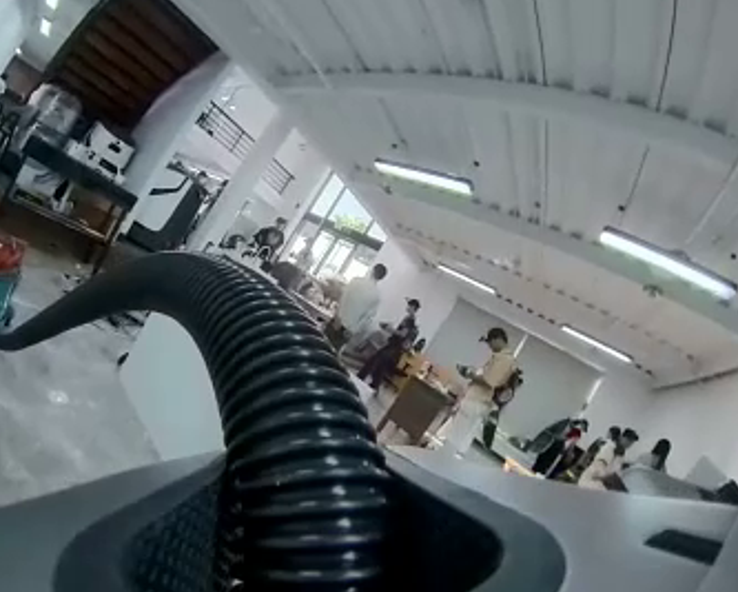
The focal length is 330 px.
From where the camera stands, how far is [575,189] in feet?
8.994

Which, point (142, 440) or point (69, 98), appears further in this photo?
point (69, 98)

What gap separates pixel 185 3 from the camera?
2.180 metres

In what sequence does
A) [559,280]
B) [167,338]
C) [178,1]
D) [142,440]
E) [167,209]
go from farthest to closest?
[559,280]
[167,209]
[178,1]
[167,338]
[142,440]

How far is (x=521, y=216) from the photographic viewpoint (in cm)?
369.4

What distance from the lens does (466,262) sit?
207.19 inches

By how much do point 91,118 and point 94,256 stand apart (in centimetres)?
186.0

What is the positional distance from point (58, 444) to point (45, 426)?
0.324 feet

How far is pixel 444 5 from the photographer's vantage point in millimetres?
1705

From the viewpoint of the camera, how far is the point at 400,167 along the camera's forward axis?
342.6 centimetres

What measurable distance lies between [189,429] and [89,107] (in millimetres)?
4554

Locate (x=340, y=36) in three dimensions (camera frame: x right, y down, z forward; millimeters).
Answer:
(-160, -2160, 2374)

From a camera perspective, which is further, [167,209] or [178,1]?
[167,209]

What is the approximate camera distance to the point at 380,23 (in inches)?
81.46

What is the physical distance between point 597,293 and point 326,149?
4141mm

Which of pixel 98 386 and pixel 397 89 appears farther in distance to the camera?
pixel 397 89

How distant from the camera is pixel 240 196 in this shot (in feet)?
11.948

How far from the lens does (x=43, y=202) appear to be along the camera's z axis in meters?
1.939

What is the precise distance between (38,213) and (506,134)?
160.12 inches

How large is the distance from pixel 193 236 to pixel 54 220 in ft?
5.515

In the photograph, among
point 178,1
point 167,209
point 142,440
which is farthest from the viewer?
point 167,209

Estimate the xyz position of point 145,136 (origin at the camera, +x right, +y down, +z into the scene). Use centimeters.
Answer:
(-269.1, -200.2, 330.0)

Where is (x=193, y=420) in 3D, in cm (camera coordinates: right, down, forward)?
(-69.3, 51.6, 119.7)
